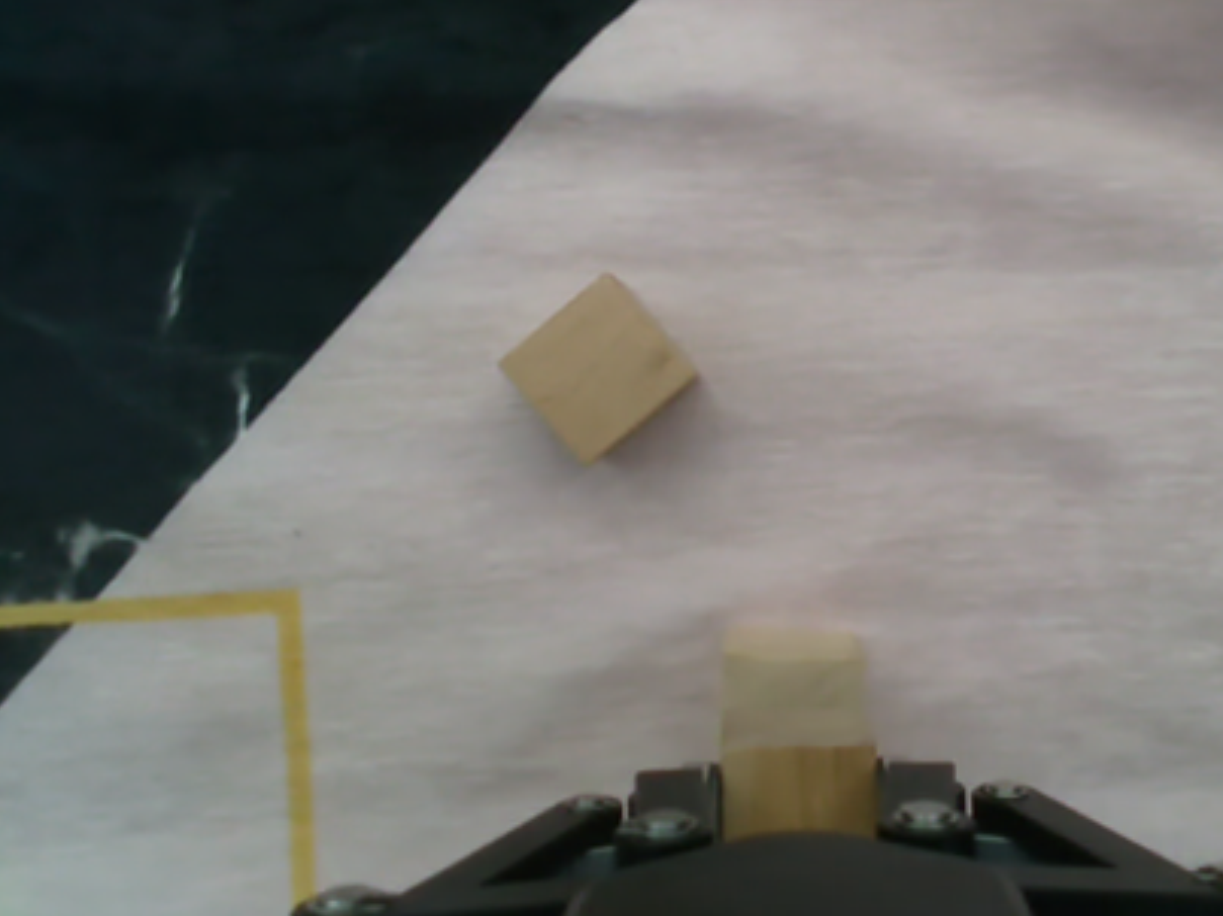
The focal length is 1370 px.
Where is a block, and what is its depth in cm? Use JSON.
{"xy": [599, 368], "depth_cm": 28.7}
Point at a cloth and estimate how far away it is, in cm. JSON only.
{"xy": [1024, 147], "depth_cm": 31.6}
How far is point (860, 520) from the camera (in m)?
0.32
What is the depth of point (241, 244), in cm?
31.3
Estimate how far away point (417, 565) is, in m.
0.32
